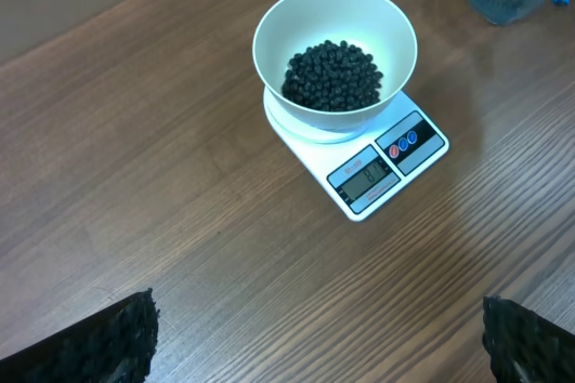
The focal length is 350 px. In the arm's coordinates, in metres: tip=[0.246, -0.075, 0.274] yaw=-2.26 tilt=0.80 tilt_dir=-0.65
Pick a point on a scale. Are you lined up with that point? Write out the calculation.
Scale: pixel (371, 179)
Spot straight below the gripper: (335, 313)
Error right in the picture ≈ 0.041 m
Error up in the picture ≈ 0.142 m
Picture right, in the arm's axes = (cos(yaw), sin(yaw)) = (cos(-2.26), sin(-2.26)) = (-0.636, -0.772)
Picture up, in the arm's axes = (-sin(yaw), cos(yaw)) = (0.772, -0.636)
Move = error right · picture right + error up · picture up = 0.041 · (-0.636, -0.772) + 0.142 · (0.772, -0.636) = (0.084, -0.122) m
Target = tip + move = (0.246, -0.075) + (0.084, -0.122) = (0.330, -0.197) m
Distance to move = √(0.084² + (-0.122)²) = 0.148 m
Lined up (within 0.02 m)? 0.148 ≥ 0.02, so no
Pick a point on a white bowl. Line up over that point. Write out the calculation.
White bowl: pixel (270, 47)
Spot straight below the gripper: (335, 313)
Error right in the picture ≈ -0.070 m
Error up in the picture ≈ 0.272 m
Picture right, in the arm's axes = (cos(yaw), sin(yaw)) = (cos(-2.26), sin(-2.26)) = (-0.636, -0.772)
Picture up, in the arm's axes = (-sin(yaw), cos(yaw)) = (0.772, -0.636)
Move = error right · picture right + error up · picture up = -0.070 · (-0.636, -0.772) + 0.272 · (0.772, -0.636) = (0.255, -0.119) m
Target = tip + move = (0.246, -0.075) + (0.255, -0.119) = (0.501, -0.194) m
Distance to move = √(0.255² + (-0.119)²) = 0.281 m
Lined up before moving (within 0.02 m)? 0.281 ≥ 0.02, so no
